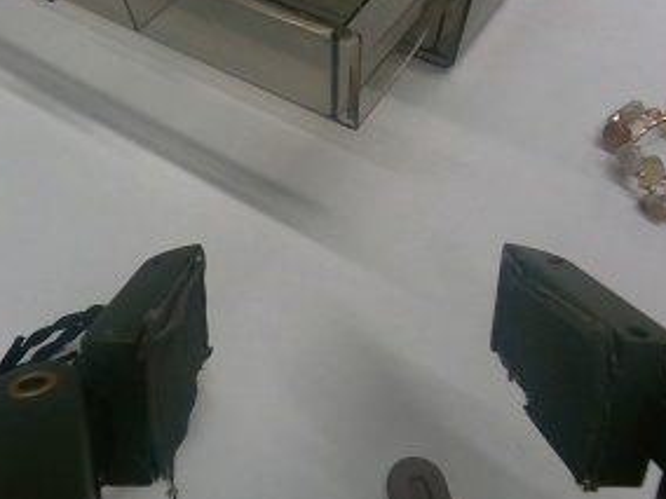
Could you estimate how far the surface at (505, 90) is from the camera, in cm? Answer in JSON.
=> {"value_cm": 19.4}
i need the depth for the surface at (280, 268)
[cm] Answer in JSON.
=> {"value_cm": 15.0}
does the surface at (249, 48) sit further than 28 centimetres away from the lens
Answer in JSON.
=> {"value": false}
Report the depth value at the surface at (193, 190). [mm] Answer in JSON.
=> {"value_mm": 163}
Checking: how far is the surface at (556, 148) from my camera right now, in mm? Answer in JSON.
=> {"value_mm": 179}
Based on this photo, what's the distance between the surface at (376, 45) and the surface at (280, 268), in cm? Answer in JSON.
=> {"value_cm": 6.6}
